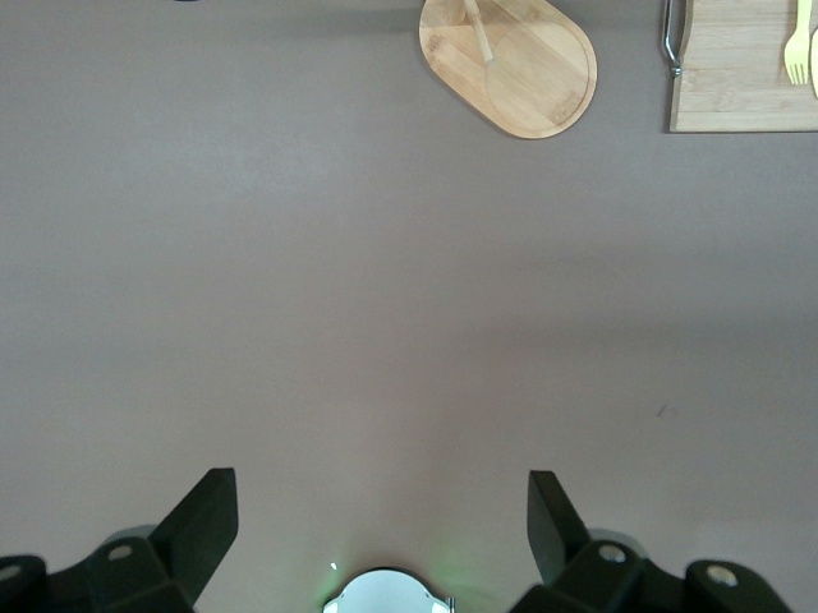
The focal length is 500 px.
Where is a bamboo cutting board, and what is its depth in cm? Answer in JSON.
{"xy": [529, 77], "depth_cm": 56.8}
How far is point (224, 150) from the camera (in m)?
0.601
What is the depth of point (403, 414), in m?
0.676
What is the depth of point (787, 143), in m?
0.589
